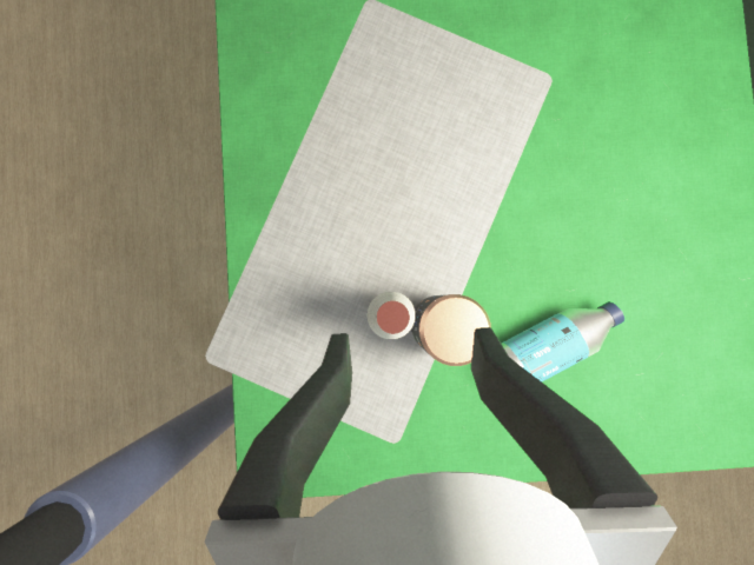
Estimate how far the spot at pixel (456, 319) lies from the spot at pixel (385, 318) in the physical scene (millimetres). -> 86
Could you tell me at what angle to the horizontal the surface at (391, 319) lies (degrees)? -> 0
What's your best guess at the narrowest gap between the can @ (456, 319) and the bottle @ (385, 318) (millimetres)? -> 7
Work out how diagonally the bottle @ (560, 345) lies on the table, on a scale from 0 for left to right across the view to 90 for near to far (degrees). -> 27
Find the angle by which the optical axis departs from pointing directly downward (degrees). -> 3
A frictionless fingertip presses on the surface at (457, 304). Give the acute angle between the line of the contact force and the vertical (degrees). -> 2
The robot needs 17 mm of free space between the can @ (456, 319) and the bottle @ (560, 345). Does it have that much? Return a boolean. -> True
